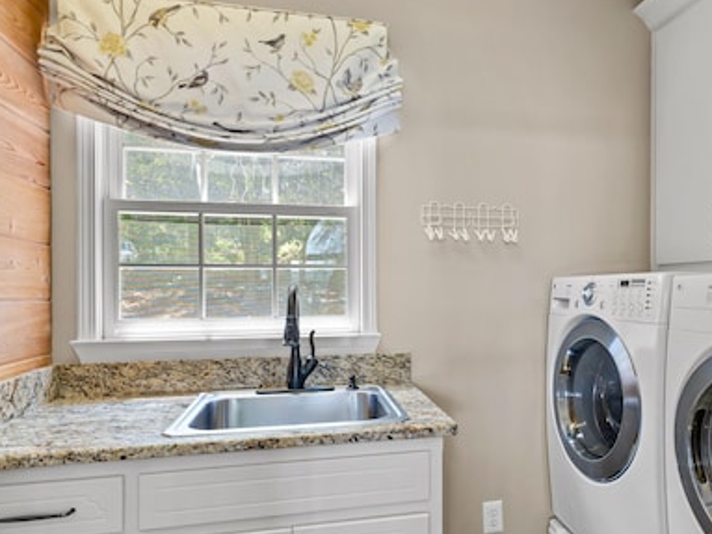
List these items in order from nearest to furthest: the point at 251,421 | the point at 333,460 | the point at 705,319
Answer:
1. the point at 705,319
2. the point at 333,460
3. the point at 251,421

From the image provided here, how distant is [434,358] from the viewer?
200 centimetres

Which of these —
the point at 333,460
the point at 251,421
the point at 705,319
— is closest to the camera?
the point at 705,319

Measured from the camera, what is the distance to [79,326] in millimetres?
1911

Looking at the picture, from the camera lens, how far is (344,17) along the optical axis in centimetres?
200

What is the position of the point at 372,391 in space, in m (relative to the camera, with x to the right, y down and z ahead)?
(0.07, 0.44, 1.83)

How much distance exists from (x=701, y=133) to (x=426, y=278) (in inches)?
44.0

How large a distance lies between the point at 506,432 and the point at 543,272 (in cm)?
66

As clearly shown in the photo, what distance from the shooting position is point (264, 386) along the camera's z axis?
193 centimetres

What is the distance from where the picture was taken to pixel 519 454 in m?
2.01

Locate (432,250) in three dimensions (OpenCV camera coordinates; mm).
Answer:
(303, -62, 2019)

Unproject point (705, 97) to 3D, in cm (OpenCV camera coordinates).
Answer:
(124, -60, 175)

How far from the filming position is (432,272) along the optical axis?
202 cm

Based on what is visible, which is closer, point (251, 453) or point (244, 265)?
point (251, 453)

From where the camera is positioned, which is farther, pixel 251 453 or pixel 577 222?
pixel 577 222

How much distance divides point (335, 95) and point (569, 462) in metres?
1.54

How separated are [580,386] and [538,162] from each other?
89cm

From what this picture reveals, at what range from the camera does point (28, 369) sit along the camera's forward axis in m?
1.77

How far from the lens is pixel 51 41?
1808 mm

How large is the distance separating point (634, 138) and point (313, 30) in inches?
53.2

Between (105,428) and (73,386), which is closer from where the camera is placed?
(105,428)

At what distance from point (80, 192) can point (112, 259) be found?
24 centimetres

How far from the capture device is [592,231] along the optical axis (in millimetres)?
2083
